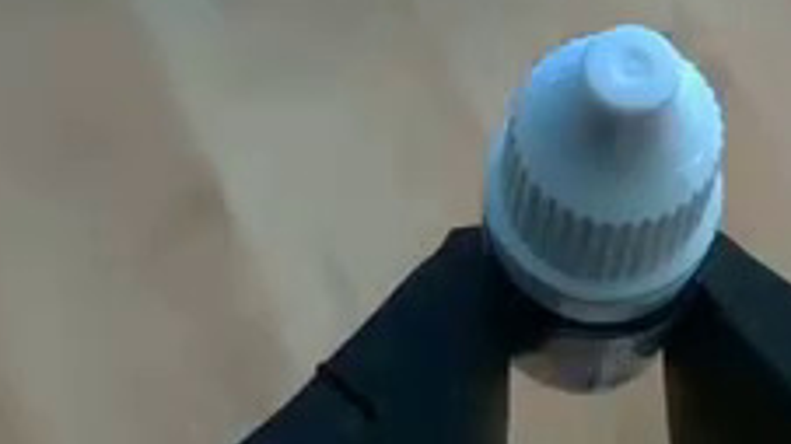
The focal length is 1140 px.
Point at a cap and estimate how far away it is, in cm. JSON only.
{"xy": [600, 204], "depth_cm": 8.0}
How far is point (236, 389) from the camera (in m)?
0.188
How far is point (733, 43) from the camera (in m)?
0.205
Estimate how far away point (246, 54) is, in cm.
20.6
